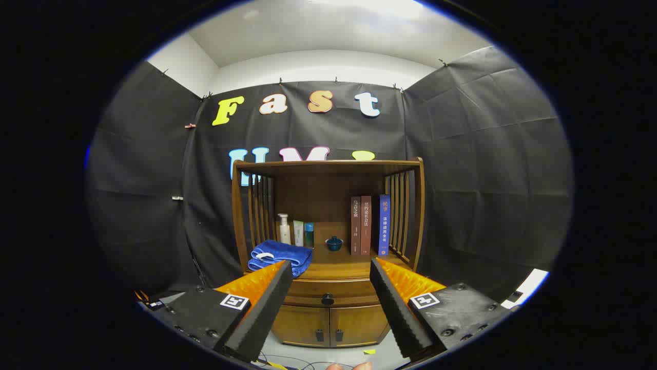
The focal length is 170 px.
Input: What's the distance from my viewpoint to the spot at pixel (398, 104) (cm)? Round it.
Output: 126
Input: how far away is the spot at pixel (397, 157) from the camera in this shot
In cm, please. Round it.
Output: 120
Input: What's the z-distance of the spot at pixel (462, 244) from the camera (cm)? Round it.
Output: 68
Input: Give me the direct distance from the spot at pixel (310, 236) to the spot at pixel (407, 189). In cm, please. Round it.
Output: 44
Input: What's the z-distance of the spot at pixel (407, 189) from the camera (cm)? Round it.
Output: 54
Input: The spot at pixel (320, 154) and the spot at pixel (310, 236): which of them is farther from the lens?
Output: spot at pixel (320, 154)
